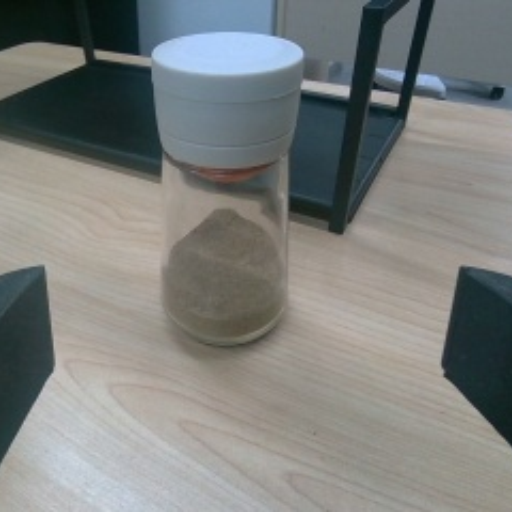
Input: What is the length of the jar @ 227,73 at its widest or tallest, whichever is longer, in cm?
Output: Estimated 14.9 cm.
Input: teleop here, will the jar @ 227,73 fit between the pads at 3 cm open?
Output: no
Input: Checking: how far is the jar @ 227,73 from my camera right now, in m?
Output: Estimated at 0.166 m.
